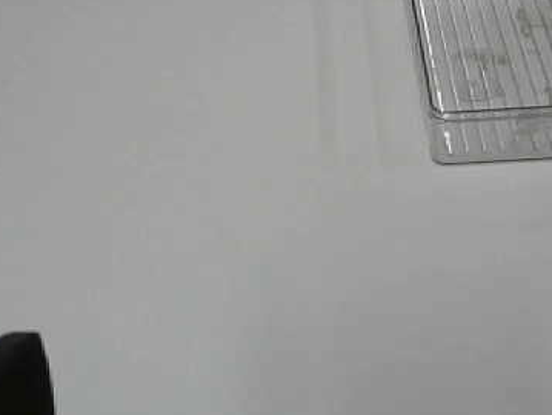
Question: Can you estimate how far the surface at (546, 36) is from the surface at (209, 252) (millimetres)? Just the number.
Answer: 294

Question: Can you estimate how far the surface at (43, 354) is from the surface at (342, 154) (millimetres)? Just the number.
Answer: 365

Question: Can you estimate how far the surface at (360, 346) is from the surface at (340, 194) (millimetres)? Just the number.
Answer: 103

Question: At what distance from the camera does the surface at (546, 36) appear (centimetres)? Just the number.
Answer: 53.3

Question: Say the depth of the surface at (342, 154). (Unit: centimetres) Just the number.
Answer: 47.6

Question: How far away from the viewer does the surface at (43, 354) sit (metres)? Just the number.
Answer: 0.124

